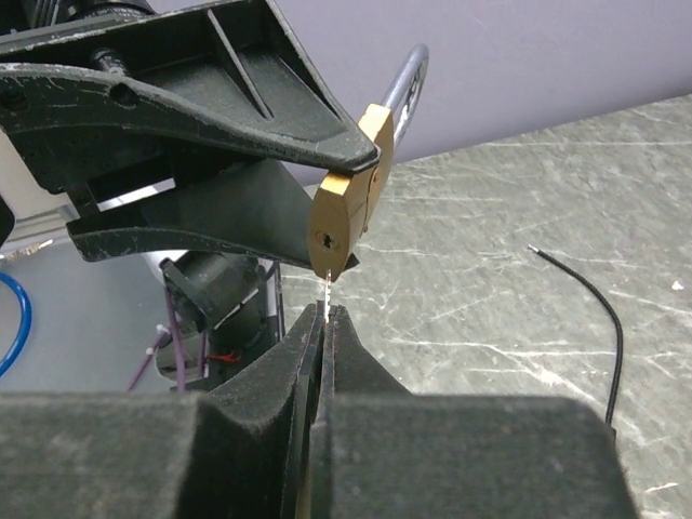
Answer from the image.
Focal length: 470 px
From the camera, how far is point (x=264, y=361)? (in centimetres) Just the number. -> 9.7
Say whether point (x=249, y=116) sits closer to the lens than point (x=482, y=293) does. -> Yes.
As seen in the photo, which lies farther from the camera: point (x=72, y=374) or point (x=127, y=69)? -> point (x=72, y=374)
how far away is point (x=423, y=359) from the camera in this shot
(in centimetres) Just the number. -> 50.1
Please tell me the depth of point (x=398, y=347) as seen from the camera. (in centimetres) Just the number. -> 51.5
